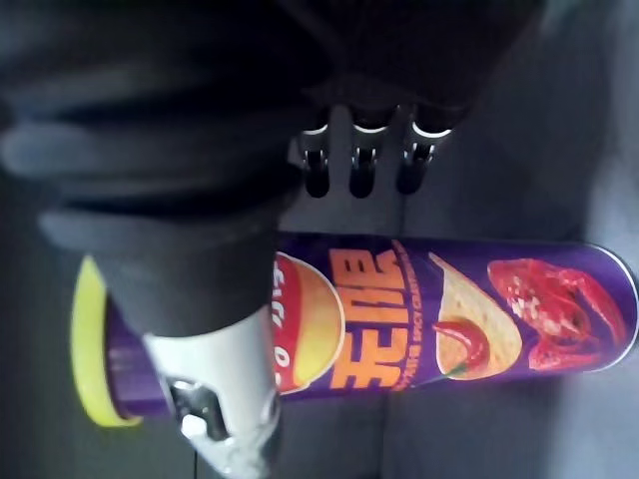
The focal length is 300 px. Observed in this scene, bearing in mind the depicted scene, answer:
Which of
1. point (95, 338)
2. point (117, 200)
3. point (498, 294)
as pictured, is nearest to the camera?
point (117, 200)

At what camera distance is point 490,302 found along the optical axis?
11.7cm

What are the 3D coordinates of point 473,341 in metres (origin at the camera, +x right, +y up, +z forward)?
(0.061, -0.034, 0.113)

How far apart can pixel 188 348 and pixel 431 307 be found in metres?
0.083

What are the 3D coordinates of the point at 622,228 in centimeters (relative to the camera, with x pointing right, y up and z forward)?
(15.5, 1.2, 14.9)

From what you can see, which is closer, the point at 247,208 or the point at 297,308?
the point at 247,208

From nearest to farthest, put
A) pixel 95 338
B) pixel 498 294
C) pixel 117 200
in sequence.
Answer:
pixel 117 200, pixel 95 338, pixel 498 294

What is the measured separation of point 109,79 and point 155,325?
4.6cm

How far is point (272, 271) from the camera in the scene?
71 mm

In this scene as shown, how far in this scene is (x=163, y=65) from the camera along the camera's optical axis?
1.58 inches

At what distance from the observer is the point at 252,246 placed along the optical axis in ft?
0.199

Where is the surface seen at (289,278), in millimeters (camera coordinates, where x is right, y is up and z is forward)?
(-7, -9, 100)

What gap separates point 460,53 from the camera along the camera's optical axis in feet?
0.213

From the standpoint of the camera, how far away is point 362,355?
0.103 meters

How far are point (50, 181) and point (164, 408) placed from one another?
3.19 inches

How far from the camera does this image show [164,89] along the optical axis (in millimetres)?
42

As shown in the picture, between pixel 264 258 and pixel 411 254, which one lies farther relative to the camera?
pixel 411 254

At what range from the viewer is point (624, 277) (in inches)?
5.37

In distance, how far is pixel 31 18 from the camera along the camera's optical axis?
36mm

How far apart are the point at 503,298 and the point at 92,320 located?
0.144 m

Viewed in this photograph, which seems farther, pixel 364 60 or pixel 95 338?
pixel 95 338
